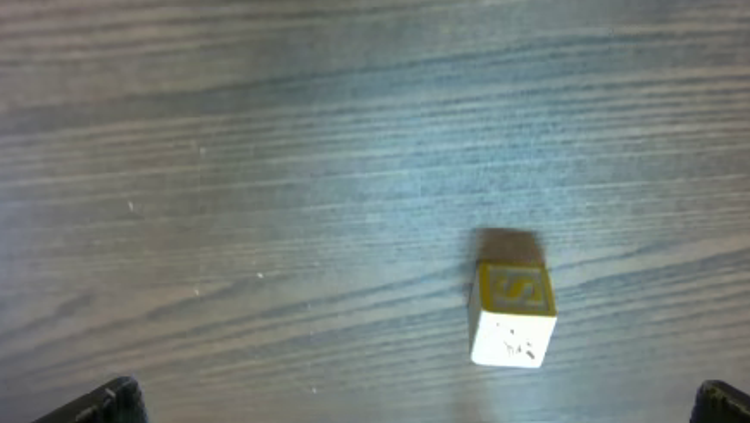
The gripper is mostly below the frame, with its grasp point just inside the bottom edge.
Does the pale cream wooden cube lie left or right of the jaws?
Answer: right
Give the along-axis distance from the fingertip plane to the pale cream wooden cube. [centimetres]
Answer: 10.5
